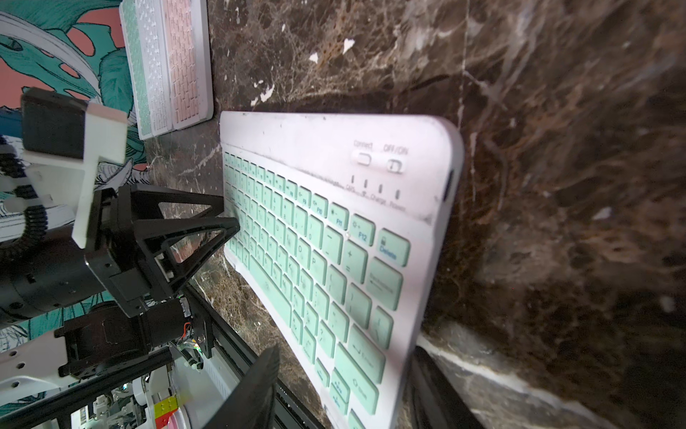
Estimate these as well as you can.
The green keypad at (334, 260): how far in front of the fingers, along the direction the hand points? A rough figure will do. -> 4cm
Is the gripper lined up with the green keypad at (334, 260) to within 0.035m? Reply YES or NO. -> YES
